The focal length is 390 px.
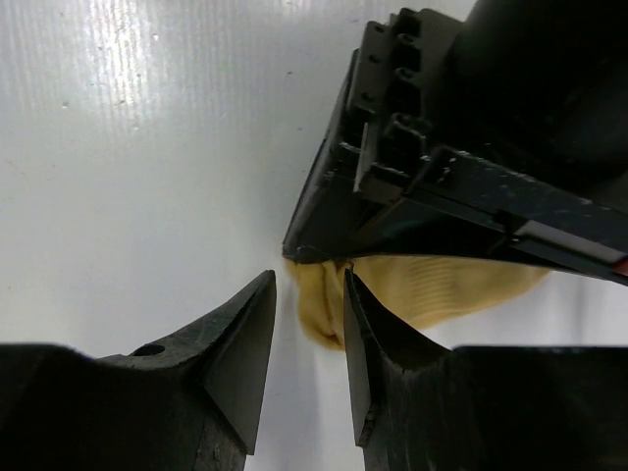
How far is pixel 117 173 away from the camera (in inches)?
6.48

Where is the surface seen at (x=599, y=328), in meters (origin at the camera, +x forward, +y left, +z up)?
(0.231, -0.168, -0.057)

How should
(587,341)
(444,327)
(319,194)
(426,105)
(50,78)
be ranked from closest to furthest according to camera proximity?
(426,105) → (319,194) → (50,78) → (444,327) → (587,341)

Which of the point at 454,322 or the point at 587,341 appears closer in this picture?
the point at 454,322

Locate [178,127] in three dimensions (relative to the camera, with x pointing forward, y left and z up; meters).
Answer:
(0.167, 0.062, 0.046)

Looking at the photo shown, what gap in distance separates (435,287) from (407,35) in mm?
119

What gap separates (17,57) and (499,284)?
23.5cm

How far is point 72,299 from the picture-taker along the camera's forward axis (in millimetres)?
168

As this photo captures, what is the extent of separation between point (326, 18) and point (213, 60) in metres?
0.054

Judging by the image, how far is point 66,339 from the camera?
0.557 feet

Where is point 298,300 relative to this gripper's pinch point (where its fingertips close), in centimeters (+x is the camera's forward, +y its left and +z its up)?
(2.3, 0.5, -1.1)

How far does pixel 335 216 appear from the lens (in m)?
0.137

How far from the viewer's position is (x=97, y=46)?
0.156 metres

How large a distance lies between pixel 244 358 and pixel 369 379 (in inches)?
1.53

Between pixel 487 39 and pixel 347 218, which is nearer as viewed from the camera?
pixel 487 39

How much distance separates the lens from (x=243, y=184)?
17.6 centimetres

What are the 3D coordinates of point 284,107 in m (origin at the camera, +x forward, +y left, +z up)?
(0.175, 0.017, 0.057)

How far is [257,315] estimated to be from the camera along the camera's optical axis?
11.5 centimetres

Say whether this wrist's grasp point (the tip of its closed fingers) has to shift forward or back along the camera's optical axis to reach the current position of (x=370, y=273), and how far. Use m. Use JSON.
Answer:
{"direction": "forward", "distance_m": 0.030}

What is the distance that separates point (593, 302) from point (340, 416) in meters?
0.163

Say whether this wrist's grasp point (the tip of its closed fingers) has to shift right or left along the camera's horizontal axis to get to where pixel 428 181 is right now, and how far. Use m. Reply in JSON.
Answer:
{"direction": "right", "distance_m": 0.029}

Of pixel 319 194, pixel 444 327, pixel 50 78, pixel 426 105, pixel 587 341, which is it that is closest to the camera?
pixel 426 105

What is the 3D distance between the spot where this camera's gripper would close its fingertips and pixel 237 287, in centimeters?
4.8

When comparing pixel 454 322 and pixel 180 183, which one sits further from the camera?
pixel 454 322

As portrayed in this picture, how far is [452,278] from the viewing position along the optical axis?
189 millimetres

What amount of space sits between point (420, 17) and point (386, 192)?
0.067 meters

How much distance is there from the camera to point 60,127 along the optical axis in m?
0.158
